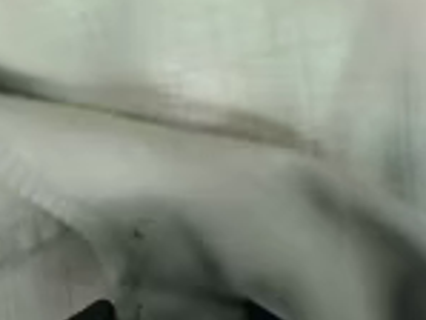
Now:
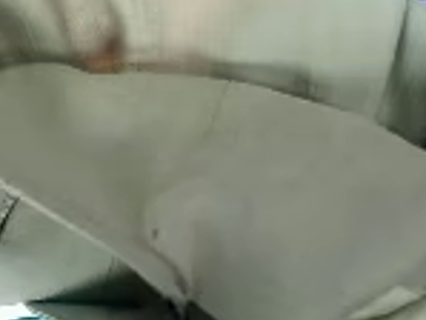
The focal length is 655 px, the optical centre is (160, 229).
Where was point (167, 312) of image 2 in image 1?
on the gripper
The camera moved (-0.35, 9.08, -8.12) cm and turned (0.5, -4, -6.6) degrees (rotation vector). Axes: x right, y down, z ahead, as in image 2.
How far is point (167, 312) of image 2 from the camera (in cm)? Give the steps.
In image 1: it moves with the camera, so can't triangulate
Depth ≈ 15.4 cm
